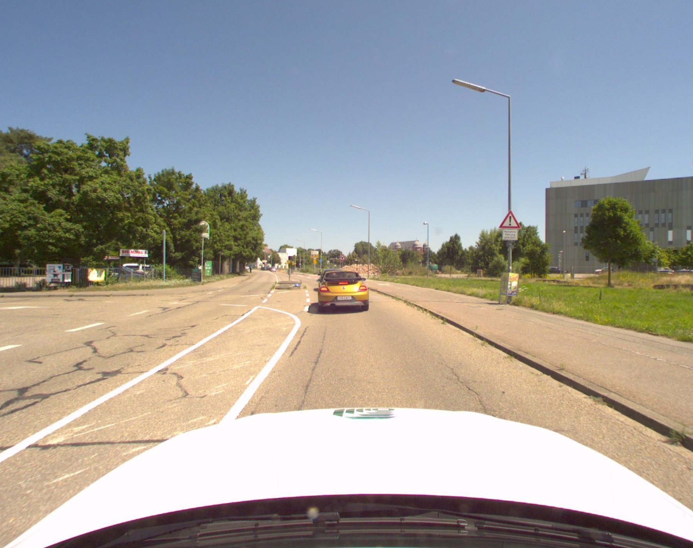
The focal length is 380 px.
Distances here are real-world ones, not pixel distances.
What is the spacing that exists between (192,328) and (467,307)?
9115mm

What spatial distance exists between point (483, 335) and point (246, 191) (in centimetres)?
5550

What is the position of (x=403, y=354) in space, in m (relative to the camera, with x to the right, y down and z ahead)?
(1.01, 1.40, 6.63)

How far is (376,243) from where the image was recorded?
68869 millimetres

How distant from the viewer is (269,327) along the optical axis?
1001cm

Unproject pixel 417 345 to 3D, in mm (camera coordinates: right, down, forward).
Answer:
(1403, 1378, 7389)

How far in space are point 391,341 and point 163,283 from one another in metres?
23.5

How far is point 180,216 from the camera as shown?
32.5 m

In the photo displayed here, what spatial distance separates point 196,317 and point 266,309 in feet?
8.90

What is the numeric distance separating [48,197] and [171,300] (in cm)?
1265

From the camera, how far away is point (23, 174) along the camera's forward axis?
2289 centimetres

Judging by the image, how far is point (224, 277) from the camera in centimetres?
4027

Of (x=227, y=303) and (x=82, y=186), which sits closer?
(x=227, y=303)

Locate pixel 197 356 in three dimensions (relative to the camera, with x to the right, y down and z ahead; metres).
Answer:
(-2.63, 1.44, 6.81)

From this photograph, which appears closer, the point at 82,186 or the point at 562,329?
the point at 562,329

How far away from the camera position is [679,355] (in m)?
6.01

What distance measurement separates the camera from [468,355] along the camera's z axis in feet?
21.3

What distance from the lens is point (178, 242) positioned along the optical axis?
30856 millimetres

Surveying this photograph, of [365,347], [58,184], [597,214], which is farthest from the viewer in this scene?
[597,214]

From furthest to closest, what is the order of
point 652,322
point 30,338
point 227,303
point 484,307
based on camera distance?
point 227,303 > point 484,307 > point 30,338 > point 652,322

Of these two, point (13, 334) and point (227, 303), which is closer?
point (13, 334)

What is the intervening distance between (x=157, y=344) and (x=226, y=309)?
6755mm

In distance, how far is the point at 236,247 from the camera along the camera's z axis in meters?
42.8
